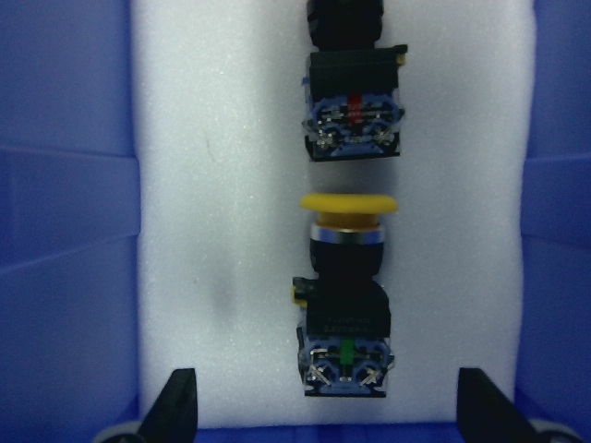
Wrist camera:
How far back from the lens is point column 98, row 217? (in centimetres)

15.1

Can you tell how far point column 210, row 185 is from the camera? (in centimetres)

18.8

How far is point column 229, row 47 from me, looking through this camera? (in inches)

7.2

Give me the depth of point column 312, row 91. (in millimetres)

155

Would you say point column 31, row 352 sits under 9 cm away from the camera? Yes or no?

no

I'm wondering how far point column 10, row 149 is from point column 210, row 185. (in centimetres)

8.9

